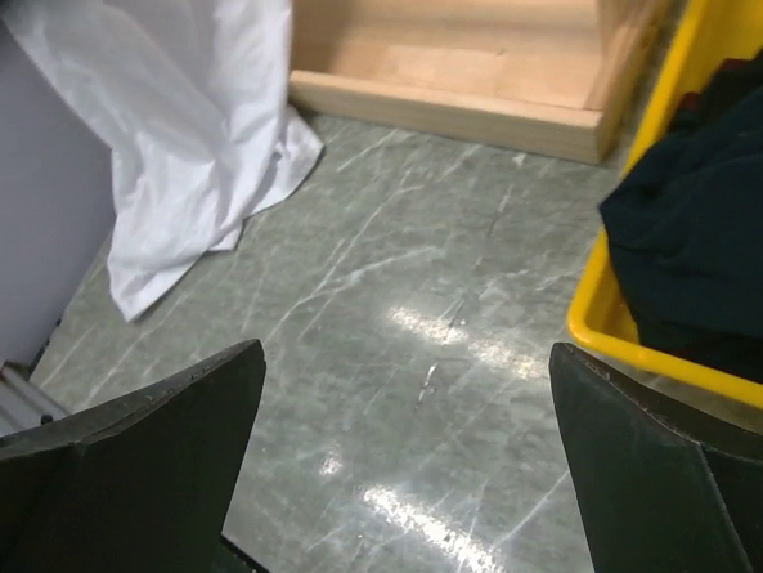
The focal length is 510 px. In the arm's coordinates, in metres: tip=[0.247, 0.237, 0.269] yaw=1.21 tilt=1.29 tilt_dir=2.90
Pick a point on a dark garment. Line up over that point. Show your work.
Dark garment: at (713, 222)
Going straight down, the gripper lands at: (559, 442)
Error right in the picture ≈ 0.114 m
Error up in the picture ≈ 0.104 m
Picture right, in the arm's axes = (cos(yaw), sin(yaw)) = (cos(1.21), sin(1.21)) = (0.353, 0.936)
Picture up, in the arm's axes = (-sin(yaw), cos(yaw)) = (-0.936, 0.353)
Move = error right × picture right + error up × picture up = 0.114 × (0.353, 0.936) + 0.104 × (-0.936, 0.353) = (-0.057, 0.143) m
Target = tip + move = (0.247, 0.237) + (-0.057, 0.143) = (0.190, 0.380) m
Distance to move = √((-0.057)² + 0.143²) = 0.154 m
Lined up before the move (within 0.02 m)? 0.154 ≥ 0.02, so no
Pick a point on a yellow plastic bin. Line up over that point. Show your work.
Yellow plastic bin: at (730, 22)
Going straight down, the gripper lands at: (559, 442)
Error right in the picture ≈ 0.176 m
Error up in the picture ≈ 0.328 m
Picture right, in the arm's axes = (cos(yaw), sin(yaw)) = (cos(1.21), sin(1.21)) = (0.353, 0.936)
Picture up, in the arm's axes = (-sin(yaw), cos(yaw)) = (-0.936, 0.353)
Move = error right × picture right + error up × picture up = 0.176 × (0.353, 0.936) + 0.328 × (-0.936, 0.353) = (-0.245, 0.281) m
Target = tip + move = (0.247, 0.237) + (-0.245, 0.281) = (0.002, 0.518) m
Distance to move = √((-0.245)² + 0.281²) = 0.373 m
Lined up before the move (within 0.02 m)? 0.373 ≥ 0.02, so no
